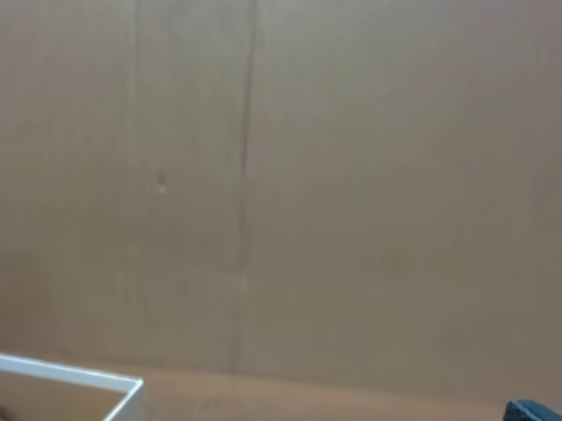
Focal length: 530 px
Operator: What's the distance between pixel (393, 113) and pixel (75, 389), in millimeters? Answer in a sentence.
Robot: Measured point to point, pixel (393, 113) and pixel (75, 389) are 425 millimeters apart.
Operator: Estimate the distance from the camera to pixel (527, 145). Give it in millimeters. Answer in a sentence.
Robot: The z-distance from the camera to pixel (527, 145) is 584 millimeters.
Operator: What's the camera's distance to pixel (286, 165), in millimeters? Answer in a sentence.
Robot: The range from the camera to pixel (286, 165) is 608 millimeters.
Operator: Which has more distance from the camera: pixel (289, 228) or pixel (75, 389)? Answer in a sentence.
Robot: Given pixel (75, 389) and pixel (289, 228), the farther one from the lens is pixel (289, 228).
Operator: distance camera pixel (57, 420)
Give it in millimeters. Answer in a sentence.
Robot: The photo places pixel (57, 420) at a depth of 426 millimeters.
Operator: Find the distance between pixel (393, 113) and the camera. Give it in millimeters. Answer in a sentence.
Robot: Along the camera's viewing axis, pixel (393, 113) is 590 millimeters out.
